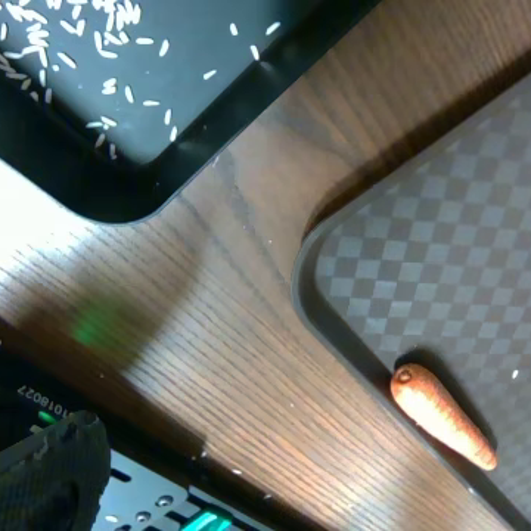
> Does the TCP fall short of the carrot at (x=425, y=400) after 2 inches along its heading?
yes
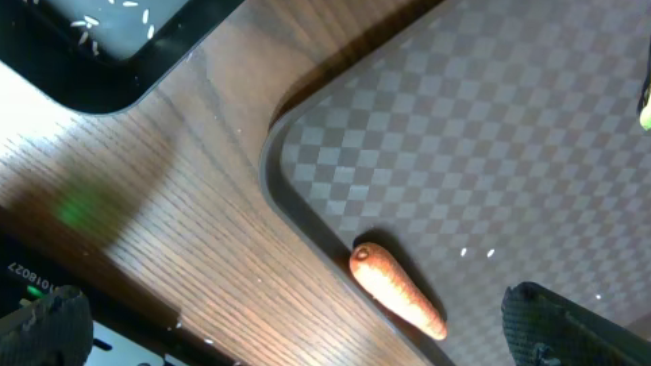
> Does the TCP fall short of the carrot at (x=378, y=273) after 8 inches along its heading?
no
